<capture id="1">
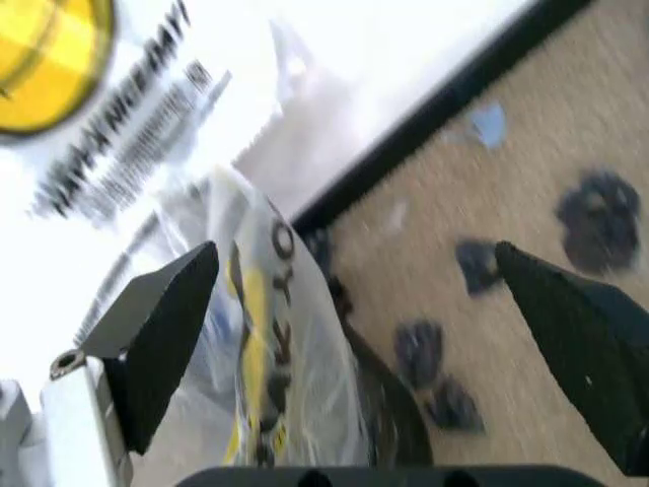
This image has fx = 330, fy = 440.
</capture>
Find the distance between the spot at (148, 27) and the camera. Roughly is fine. 29 centimetres
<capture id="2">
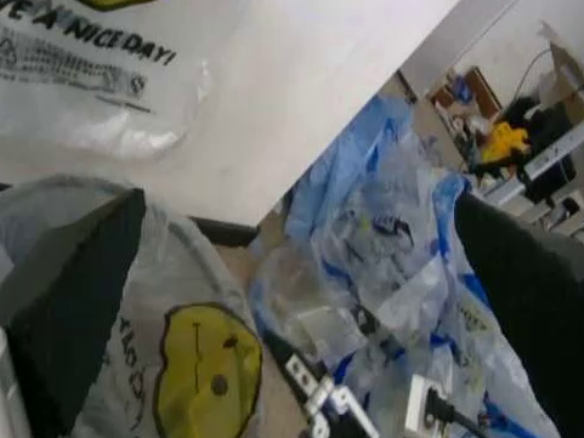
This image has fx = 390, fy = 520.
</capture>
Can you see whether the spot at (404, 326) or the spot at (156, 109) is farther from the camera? the spot at (404, 326)
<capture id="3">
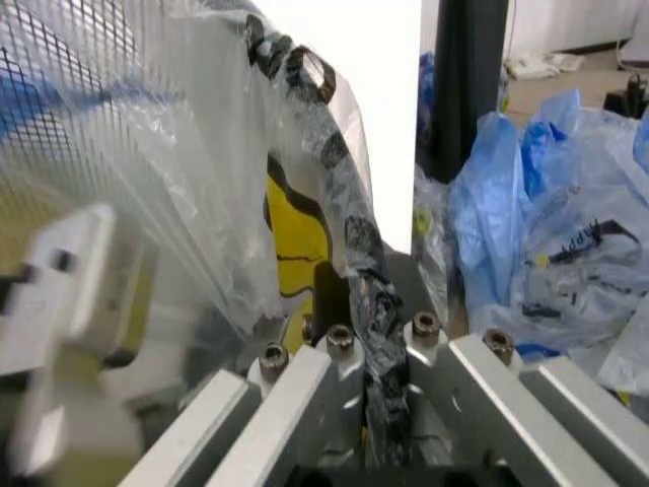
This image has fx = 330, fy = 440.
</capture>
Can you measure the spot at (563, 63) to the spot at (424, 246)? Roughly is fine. 235 centimetres
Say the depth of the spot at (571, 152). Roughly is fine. 64 centimetres
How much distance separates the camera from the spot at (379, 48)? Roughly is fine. 42 centimetres
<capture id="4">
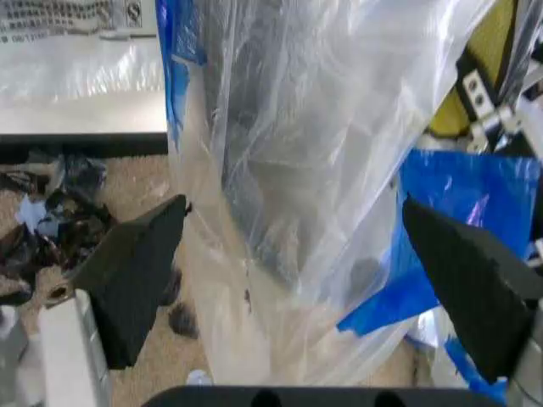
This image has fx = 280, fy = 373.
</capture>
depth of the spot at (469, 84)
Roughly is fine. 23 centimetres
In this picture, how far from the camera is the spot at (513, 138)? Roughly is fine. 19 centimetres
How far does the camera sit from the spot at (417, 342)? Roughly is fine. 70 centimetres
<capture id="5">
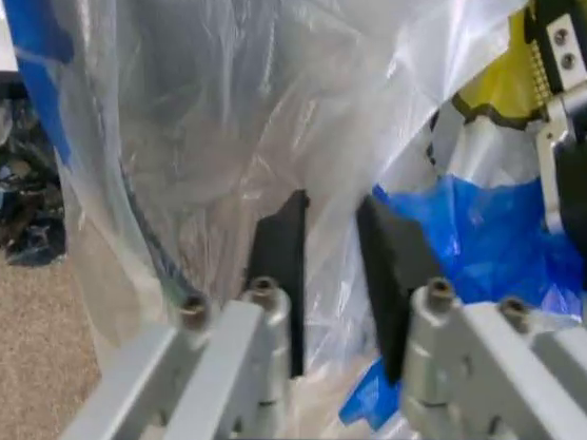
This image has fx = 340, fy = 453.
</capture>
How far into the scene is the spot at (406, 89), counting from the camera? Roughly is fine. 15 centimetres
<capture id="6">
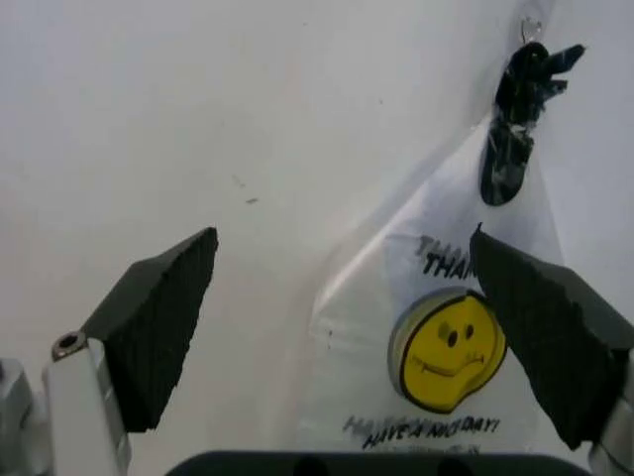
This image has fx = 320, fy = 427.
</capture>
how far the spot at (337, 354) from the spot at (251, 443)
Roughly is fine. 16 centimetres
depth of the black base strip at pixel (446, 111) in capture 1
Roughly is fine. 45 centimetres
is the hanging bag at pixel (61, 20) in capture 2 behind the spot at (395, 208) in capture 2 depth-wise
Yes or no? no
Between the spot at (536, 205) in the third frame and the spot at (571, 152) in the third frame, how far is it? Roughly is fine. 12 centimetres
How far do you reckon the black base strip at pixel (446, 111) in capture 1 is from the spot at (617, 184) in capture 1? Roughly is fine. 20 centimetres
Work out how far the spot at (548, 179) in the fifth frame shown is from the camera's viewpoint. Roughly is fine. 15 centimetres
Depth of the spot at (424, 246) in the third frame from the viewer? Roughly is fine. 70 centimetres
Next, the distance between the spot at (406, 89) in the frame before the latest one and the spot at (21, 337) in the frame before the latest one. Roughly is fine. 45 centimetres
